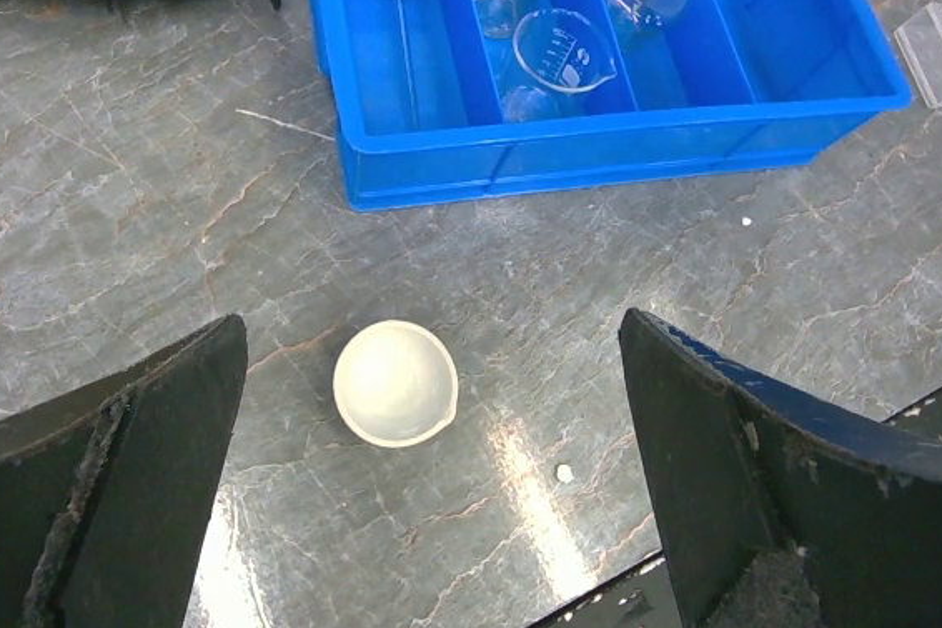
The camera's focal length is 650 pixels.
Which half of a mirrored copy of this photo contains the part of the blue tray at pixel x=776, y=62, left or right? Answer: left
Hit the blue tray at pixel x=776, y=62 sideways toward the farthest side edge of the frame. Which way is that, left or right? Answer: left
